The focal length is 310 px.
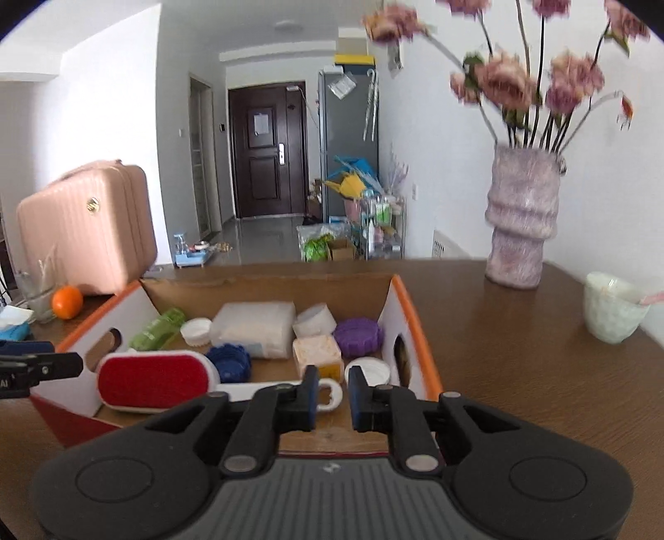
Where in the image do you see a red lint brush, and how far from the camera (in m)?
(152,380), 0.224 m

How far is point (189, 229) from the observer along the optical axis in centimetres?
305.5

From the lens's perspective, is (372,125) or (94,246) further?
(372,125)

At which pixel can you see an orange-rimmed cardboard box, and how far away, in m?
[419, 332], 0.231 m

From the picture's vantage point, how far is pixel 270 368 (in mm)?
299

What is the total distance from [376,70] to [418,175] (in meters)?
1.58

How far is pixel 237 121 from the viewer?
12.858 feet

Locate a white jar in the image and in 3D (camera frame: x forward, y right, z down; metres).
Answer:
(253, 324), at (0.310, -0.082, 0.025)

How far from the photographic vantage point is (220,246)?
3213 mm

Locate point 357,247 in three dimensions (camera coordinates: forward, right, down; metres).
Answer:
(2.313, 0.185, -0.401)

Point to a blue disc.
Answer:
(230,362)

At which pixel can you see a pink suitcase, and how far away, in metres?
(87, 228), 0.394 metres

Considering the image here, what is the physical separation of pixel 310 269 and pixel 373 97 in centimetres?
266.9

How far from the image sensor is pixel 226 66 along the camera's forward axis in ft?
11.30

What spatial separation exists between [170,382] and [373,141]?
293.8 centimetres

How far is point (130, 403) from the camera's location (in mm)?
218

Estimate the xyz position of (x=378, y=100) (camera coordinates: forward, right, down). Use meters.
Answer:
(2.431, 0.418, -1.870)

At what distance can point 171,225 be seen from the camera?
2.60 m

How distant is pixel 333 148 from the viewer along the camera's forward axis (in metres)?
2.67

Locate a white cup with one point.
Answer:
(612, 307)

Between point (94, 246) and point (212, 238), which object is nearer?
point (94, 246)

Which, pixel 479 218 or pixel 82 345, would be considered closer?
pixel 82 345

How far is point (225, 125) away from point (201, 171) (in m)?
1.06
